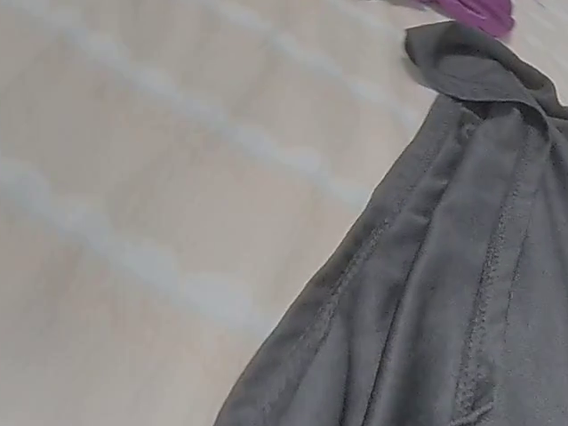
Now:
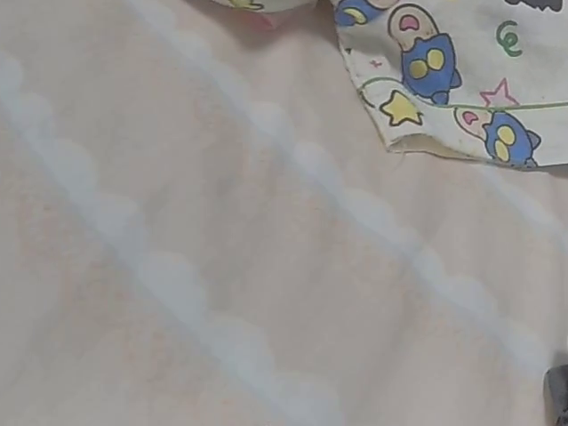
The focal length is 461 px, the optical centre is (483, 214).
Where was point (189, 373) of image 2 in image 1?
[120, 86]
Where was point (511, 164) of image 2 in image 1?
out of view
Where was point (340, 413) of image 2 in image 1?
[224, 108]
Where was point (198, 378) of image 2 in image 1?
[126, 88]
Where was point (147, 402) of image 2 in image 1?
[92, 100]
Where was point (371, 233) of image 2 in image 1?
[242, 23]
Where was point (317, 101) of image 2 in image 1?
out of view
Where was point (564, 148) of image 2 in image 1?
out of view
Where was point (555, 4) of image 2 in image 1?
out of view
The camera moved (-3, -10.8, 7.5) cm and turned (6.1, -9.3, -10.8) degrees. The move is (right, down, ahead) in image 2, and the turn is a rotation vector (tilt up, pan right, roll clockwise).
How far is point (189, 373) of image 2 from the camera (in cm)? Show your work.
In image 1: (120, 86)
Lens distortion: too large to triangulate
Depth by eye: about 11.7 cm
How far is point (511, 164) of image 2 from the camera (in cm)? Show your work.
In image 1: out of view, so can't triangulate
Depth by eye: about 25.7 cm
